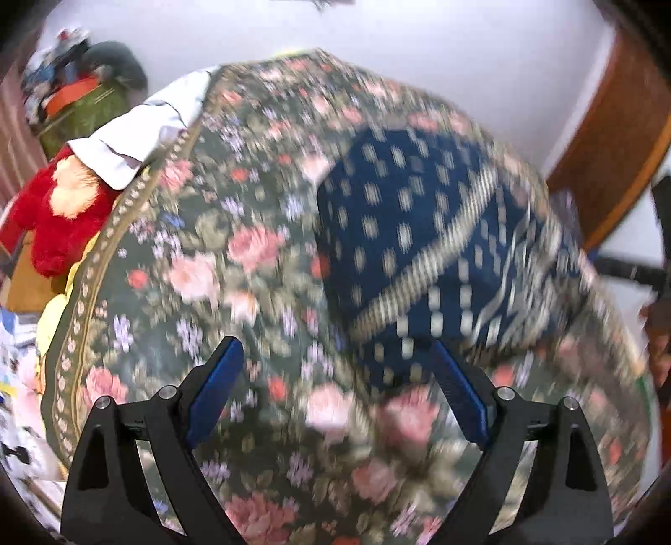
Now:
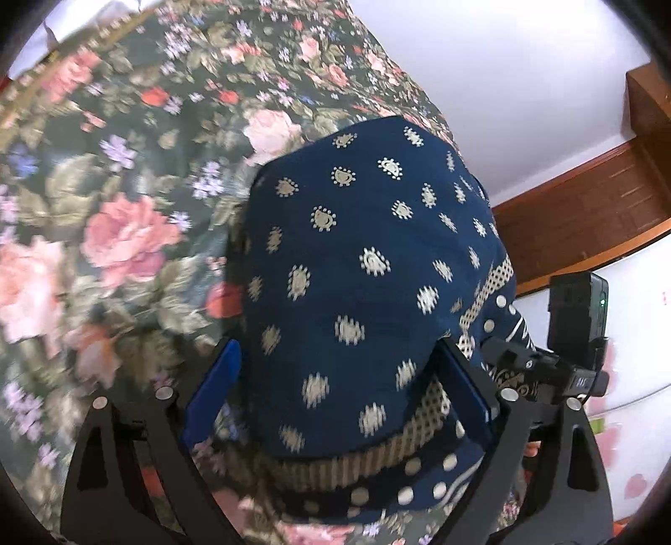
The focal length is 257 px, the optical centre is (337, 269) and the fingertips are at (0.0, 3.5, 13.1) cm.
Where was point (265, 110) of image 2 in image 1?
[309, 158]
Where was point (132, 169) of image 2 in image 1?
[245, 213]
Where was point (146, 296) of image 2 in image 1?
[273, 272]
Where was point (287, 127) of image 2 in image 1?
[326, 164]
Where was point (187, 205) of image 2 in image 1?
[285, 222]
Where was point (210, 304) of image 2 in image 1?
[313, 268]
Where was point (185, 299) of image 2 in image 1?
[298, 270]
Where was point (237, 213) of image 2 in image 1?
[316, 217]
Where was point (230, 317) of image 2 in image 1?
[327, 275]
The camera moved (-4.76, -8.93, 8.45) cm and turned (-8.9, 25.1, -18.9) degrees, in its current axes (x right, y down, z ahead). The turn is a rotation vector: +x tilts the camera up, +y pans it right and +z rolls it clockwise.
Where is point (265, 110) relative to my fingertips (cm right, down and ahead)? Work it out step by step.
In image 1: (309, 158)
Lens distortion: too large to triangulate
Estimated depth ≈ 17.4 cm
Right of the camera ≈ -5.9 cm
Down from the camera ≈ -13.0 cm
From the fingertips = (right, down, depth) - fingertips = (-5.9, -13.0, 17.4) - (0.0, 3.5, 13.1) = (-5.9, -16.5, 4.3) cm
Between the fingers? no
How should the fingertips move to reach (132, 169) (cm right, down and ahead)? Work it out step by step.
In image 1: (245, 213)
Lens distortion: too large to triangulate
Estimated depth ≈ 11.9 cm
Right of the camera ≈ -13.5 cm
Down from the camera ≈ -6.6 cm
From the fingertips = (right, down, depth) - fingertips = (-13.5, -6.6, 11.9) - (0.0, 3.5, 13.1) = (-13.5, -10.1, -1.2) cm
Between the fingers? no
